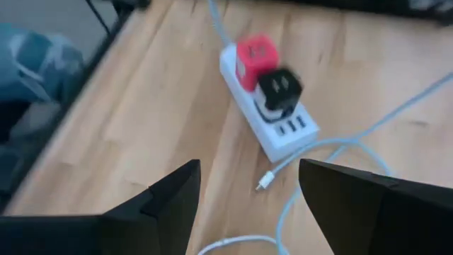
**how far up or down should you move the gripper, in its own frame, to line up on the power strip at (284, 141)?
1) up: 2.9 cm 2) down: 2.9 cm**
2

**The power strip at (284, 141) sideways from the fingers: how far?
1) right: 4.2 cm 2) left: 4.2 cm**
1

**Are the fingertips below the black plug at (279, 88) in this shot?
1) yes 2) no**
1

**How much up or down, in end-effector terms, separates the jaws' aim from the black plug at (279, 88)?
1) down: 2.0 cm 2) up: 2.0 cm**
2

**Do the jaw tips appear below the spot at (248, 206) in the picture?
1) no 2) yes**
1

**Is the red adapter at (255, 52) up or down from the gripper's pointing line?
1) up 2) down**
1

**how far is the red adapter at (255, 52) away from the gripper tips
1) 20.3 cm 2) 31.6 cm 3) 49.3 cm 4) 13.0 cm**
4

